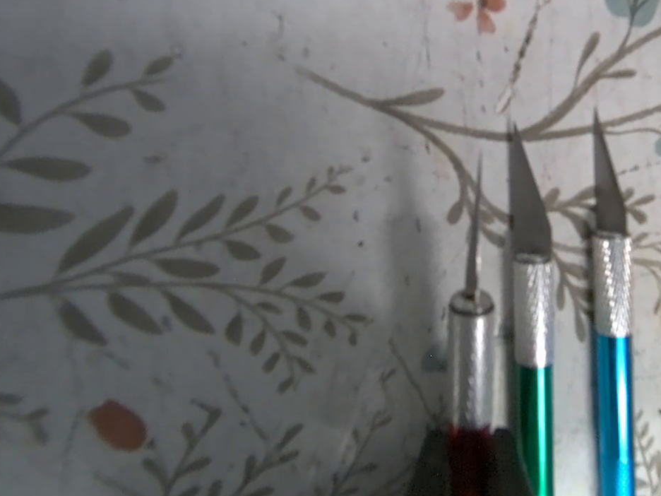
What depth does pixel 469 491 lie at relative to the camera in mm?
85

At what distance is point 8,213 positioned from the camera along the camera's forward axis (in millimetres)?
86

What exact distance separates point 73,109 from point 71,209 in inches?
0.56

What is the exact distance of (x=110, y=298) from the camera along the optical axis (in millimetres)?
89

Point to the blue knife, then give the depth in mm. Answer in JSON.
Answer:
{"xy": [614, 422], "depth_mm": 95}

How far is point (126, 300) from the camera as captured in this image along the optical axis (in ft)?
0.294

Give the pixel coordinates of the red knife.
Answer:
(471, 356)

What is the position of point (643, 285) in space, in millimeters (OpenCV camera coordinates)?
(70, 9, 95)

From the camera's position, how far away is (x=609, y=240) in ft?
0.282

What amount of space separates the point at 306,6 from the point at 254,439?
7.2cm

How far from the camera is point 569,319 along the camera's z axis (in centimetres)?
9.5

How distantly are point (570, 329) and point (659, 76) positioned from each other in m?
0.055

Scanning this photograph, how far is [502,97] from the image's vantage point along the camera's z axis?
0.277ft

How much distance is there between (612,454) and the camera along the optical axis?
97 mm

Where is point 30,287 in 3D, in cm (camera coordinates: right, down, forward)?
(-4.3, 0.5, 8.9)

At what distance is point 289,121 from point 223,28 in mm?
17
